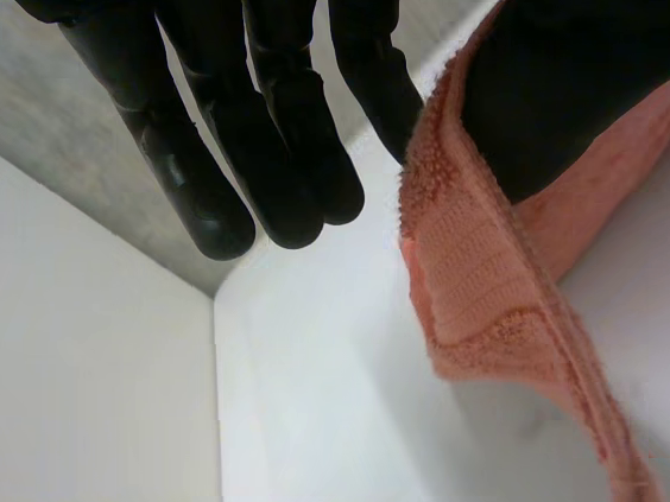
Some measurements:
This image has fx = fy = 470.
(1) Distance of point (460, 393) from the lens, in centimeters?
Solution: around 30 cm
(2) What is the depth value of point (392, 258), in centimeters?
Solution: around 46 cm
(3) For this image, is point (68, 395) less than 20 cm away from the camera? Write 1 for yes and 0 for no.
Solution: 0
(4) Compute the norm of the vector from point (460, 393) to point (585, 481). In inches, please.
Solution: around 4 in
